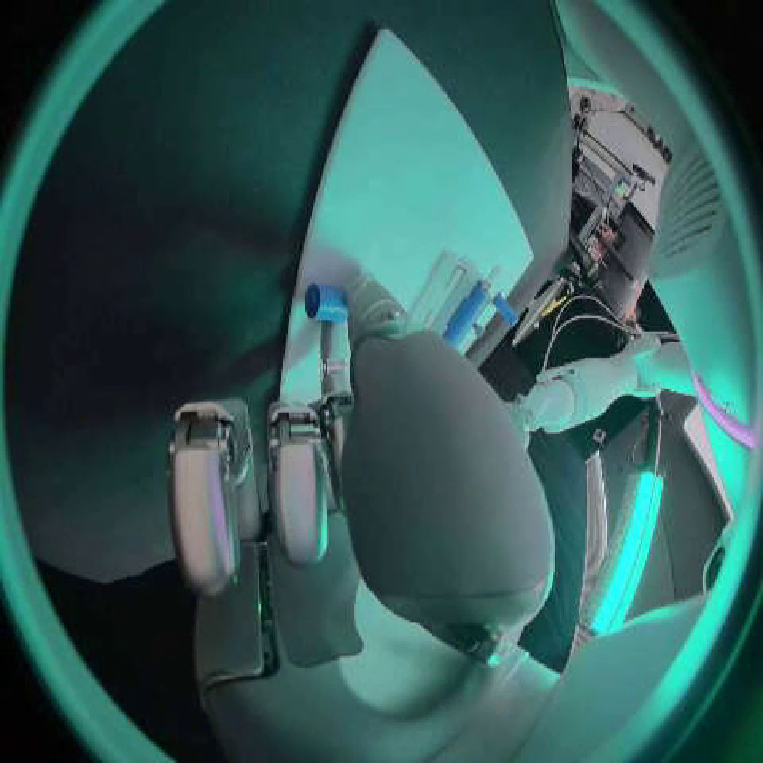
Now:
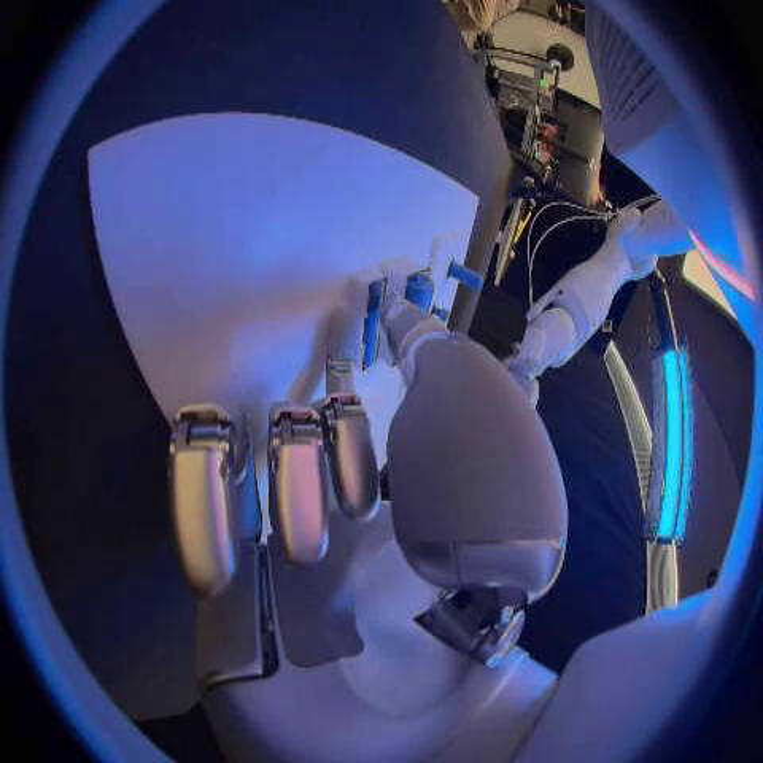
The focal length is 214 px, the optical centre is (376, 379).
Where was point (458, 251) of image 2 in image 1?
[505, 288]
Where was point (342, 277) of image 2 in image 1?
[440, 246]
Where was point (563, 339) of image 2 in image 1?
[562, 410]
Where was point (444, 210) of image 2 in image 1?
[509, 248]
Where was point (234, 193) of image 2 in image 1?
[424, 140]
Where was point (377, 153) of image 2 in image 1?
[493, 180]
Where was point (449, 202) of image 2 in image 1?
[514, 244]
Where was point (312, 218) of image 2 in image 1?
[447, 193]
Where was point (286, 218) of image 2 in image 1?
[436, 181]
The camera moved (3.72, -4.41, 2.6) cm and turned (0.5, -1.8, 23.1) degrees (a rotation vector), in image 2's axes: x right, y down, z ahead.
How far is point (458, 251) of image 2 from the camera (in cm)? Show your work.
In image 1: (505, 288)
Lens distortion: too large to triangulate
Depth by eye: about 26.9 cm
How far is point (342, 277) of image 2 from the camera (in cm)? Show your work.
In image 1: (440, 246)
Lens distortion: too large to triangulate
Depth by eye: about 11.8 cm
